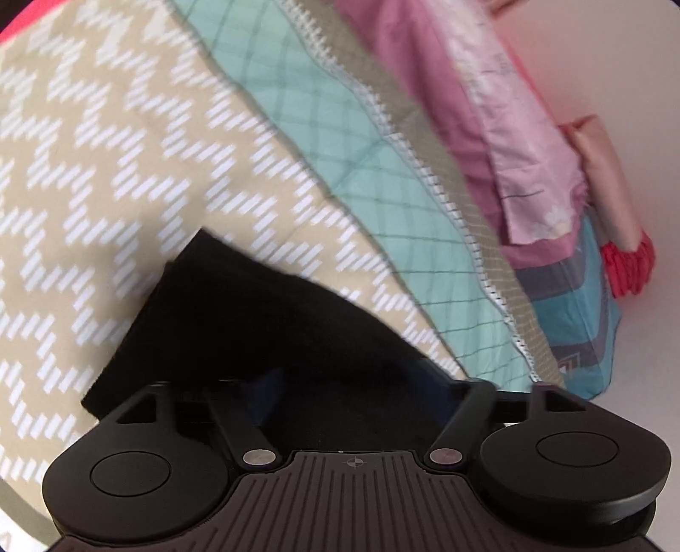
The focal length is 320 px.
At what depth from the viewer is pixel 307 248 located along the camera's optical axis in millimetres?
194

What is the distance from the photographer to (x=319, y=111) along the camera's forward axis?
0.20m

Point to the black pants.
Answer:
(255,314)

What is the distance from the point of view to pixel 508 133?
591mm

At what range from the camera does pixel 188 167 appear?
15.2cm

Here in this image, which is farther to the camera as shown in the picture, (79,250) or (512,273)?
(512,273)

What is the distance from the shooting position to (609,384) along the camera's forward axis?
1.01 m

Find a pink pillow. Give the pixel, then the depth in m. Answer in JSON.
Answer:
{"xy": [510, 128], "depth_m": 0.586}

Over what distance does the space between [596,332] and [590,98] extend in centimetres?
88.6

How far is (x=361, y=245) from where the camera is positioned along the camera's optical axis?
0.711ft

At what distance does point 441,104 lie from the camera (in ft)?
1.91

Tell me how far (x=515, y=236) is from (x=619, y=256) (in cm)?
79.4

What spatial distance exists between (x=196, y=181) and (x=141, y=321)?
8.1 cm

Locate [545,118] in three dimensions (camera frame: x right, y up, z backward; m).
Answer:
(0.590, 0.520, -0.746)

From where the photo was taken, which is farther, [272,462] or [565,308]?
[565,308]

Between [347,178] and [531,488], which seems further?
[347,178]

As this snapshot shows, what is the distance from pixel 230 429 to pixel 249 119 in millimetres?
177

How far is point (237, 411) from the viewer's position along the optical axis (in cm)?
8.1

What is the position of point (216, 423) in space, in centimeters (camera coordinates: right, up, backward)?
(-3.7, -3.6, -7.5)
